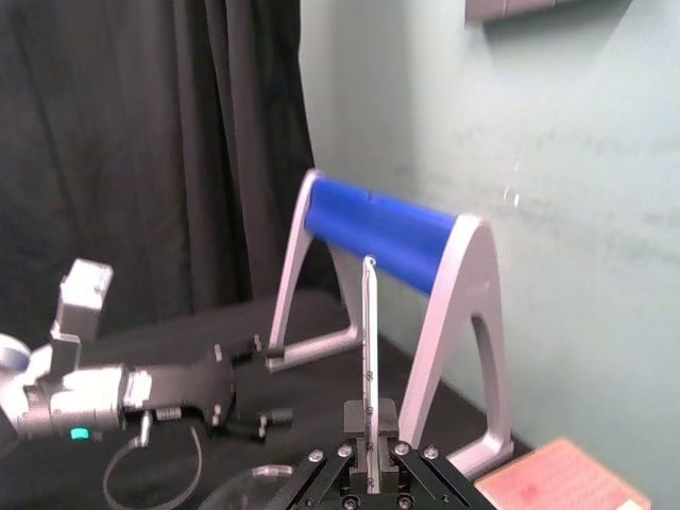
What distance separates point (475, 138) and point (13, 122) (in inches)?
43.88

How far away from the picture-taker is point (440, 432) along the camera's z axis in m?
0.49

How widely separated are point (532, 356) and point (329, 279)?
2.036 feet

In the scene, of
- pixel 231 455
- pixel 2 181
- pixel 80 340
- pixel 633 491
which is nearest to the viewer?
pixel 80 340

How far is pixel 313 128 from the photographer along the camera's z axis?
136.0 centimetres

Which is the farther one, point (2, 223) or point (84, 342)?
point (2, 223)

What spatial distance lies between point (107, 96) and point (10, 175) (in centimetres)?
33.6

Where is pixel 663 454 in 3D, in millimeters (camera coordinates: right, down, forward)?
(460, 278, 598)

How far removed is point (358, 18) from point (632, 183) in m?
0.77

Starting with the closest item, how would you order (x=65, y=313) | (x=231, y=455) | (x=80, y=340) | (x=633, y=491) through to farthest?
(x=65, y=313) → (x=80, y=340) → (x=633, y=491) → (x=231, y=455)

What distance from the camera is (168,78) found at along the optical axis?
40.37 inches

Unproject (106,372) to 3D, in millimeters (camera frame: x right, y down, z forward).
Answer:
(-214, 100, 374)

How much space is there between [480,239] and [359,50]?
0.90m

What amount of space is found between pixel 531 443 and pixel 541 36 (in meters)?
0.73

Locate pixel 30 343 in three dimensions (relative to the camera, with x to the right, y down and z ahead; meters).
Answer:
(-0.927, 0.243, 1.224)

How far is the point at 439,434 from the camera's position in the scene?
0.49 metres

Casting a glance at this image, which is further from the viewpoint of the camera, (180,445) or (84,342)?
(180,445)

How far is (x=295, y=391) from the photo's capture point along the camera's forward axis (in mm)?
560

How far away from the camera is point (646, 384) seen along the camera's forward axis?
23.52 inches

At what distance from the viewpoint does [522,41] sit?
66.0cm

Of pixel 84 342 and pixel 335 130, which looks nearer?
pixel 84 342

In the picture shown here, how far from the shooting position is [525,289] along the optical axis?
0.75 meters

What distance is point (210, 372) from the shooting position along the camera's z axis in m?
0.40
